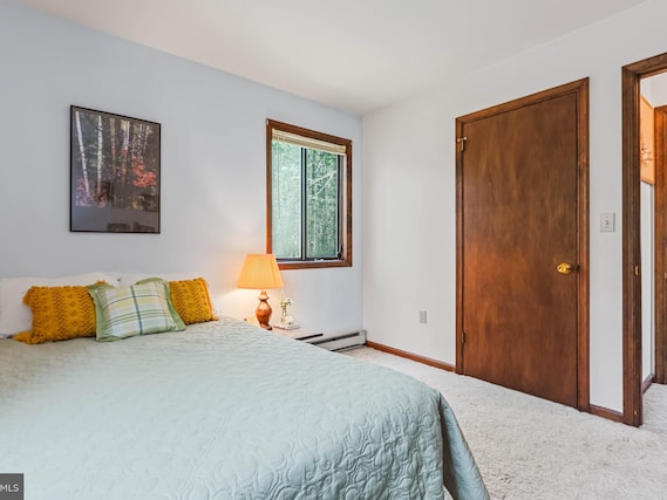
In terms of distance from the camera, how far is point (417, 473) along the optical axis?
3.71ft

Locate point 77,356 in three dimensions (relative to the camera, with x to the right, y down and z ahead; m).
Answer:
(-1.09, 0.46, 1.51)

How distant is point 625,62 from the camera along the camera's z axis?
2260 mm

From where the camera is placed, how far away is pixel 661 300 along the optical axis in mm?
2959

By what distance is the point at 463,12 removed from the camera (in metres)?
2.19

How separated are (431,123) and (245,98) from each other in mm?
1644

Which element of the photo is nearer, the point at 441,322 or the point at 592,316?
the point at 592,316

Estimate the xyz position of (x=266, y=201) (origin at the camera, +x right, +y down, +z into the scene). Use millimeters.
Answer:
(-588, -420, 3168)

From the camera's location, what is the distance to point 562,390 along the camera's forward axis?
251 cm

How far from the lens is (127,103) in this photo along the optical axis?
7.90 feet

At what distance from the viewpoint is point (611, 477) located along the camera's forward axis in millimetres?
1738

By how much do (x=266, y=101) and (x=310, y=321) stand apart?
6.70ft

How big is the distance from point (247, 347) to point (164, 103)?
194cm

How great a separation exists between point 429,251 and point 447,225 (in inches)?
11.2

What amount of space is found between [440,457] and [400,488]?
7.4 inches

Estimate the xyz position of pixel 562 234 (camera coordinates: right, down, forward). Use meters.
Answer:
(1.52, -0.10, 2.51)

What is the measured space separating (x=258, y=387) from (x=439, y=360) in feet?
8.02

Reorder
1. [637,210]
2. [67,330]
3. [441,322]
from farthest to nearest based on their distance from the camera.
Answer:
[441,322]
[637,210]
[67,330]

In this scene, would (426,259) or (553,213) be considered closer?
(553,213)

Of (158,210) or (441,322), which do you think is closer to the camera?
(158,210)

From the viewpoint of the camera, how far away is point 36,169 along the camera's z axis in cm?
208

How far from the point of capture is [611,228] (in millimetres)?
2317

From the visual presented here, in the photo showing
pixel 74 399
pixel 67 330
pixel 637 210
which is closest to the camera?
pixel 74 399
